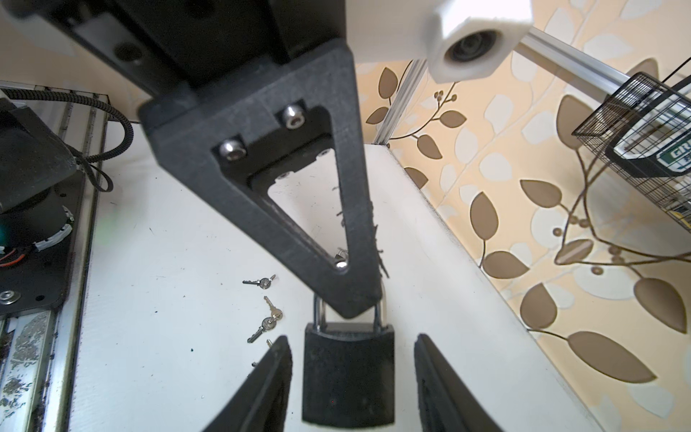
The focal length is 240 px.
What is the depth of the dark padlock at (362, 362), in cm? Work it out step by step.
True span ~ 3.0 cm
Edge pixels: (304, 361), (394, 363)
Apparent span = sqrt((394 - 304)**2 + (363 - 361)**2) = 90 px
Distance from the camera = focal length * true span / apparent span = 240 * 3.0 / 90 = 8.0 cm
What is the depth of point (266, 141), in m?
0.077
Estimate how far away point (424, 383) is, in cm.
8.2
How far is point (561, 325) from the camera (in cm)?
51.9
